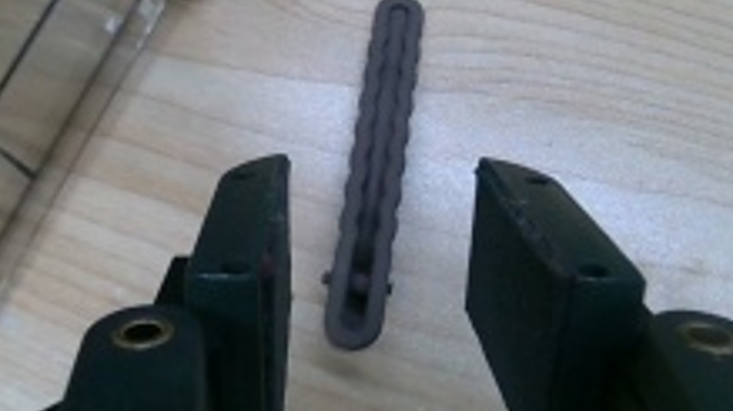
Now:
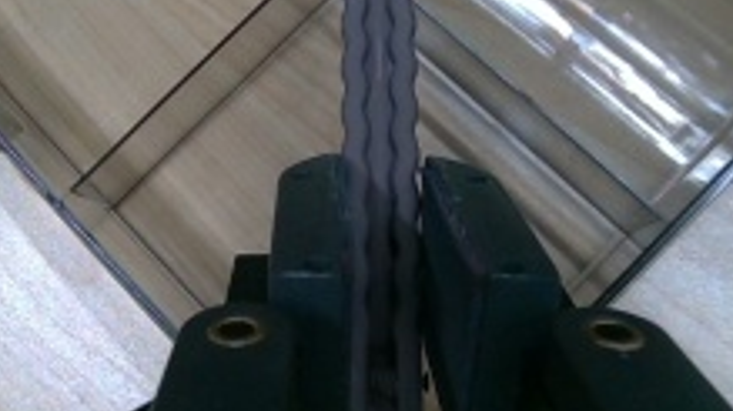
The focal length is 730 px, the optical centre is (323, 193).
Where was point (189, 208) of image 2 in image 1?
out of view
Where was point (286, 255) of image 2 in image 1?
on the gripper
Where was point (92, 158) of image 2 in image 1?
out of view
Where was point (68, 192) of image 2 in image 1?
out of view
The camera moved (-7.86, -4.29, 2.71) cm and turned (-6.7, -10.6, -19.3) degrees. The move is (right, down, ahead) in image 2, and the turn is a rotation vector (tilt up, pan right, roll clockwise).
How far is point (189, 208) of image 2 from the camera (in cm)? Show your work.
In image 1: out of view, so can't triangulate
Estimated depth ~ 14.1 cm
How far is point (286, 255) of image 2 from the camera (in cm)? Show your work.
In image 1: it moves with the camera, so can't triangulate
Estimated depth ~ 7.7 cm
